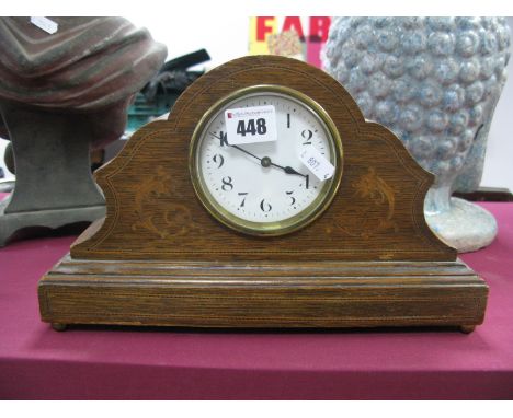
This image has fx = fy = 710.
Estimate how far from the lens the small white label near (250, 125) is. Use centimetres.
Relative to the camera, the small white label near (250, 125) sits at a depth of 47 cm.
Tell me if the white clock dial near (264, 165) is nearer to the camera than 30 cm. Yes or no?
No
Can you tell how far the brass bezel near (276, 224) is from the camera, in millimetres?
In this image, the depth of the brass bezel near (276, 224) is roughly 488 mm.
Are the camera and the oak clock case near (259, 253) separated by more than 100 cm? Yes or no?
No
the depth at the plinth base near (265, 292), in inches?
Seen from the camera, the plinth base near (265, 292) lies at a depth of 19 in.
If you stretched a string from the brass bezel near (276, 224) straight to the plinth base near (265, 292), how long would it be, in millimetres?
Measured in 3D, the distance from the brass bezel near (276, 224) to the plinth base near (265, 292) is 47 mm.
